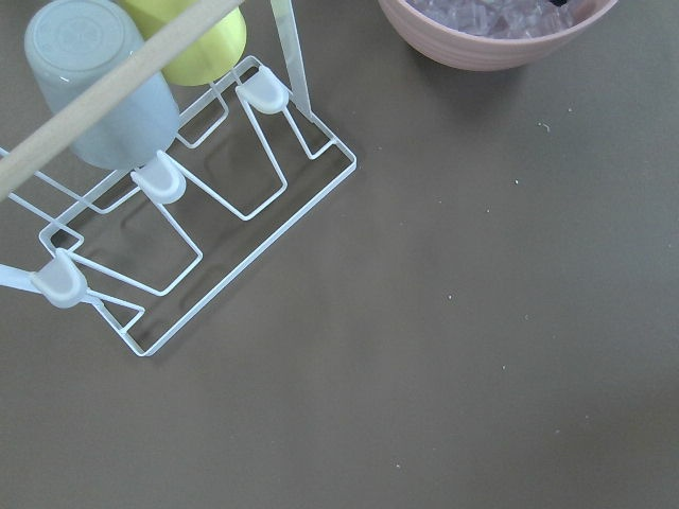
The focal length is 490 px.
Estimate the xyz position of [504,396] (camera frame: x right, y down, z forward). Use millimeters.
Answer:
(126, 106, 377)

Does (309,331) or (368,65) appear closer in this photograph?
(309,331)

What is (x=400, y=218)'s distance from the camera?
0.406m

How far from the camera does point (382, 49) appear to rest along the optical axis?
1.428ft

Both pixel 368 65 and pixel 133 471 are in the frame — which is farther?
pixel 368 65

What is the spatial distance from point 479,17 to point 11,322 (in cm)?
44.0

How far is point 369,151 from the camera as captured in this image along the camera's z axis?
41.8 centimetres

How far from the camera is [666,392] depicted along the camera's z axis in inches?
14.76

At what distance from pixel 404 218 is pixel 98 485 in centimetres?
31.3

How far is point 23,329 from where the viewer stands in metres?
0.395

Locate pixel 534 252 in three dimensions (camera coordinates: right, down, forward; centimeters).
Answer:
(15.6, -0.4, 39.8)

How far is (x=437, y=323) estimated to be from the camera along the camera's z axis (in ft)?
1.275

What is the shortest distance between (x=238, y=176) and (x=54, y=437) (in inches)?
9.81

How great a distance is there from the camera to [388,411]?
0.377m

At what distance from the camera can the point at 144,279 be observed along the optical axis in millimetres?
400

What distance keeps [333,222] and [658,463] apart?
30.6 centimetres

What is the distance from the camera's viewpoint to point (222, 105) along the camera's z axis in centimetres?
42.2

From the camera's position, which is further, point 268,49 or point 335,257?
point 268,49

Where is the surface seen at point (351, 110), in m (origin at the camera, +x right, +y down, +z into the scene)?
(0.010, -0.126, 0.425)

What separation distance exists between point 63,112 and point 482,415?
0.336m

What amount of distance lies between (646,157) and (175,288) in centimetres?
40.4
